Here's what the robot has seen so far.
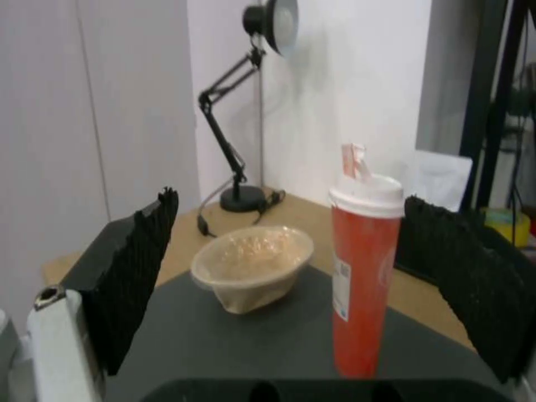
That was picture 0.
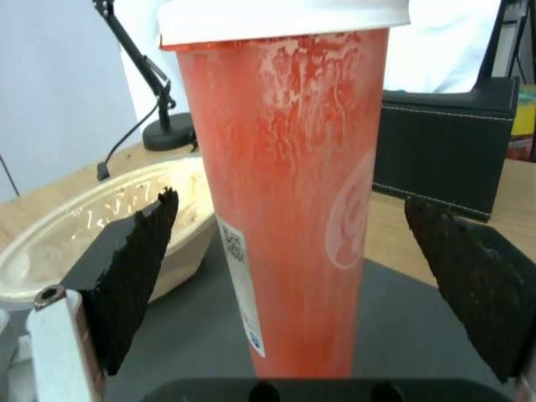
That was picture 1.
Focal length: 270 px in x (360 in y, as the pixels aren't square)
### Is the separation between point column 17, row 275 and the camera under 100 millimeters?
no

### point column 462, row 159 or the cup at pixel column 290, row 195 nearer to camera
Looks like the cup at pixel column 290, row 195.

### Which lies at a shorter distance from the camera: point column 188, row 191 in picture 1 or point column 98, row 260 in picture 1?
Point column 98, row 260 in picture 1 is closest.

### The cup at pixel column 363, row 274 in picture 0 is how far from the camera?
That's 284 millimeters.

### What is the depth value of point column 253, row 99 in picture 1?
Roughly 78 millimeters from the viewpoint.

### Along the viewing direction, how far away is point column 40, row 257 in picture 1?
Estimated at 230 millimeters.

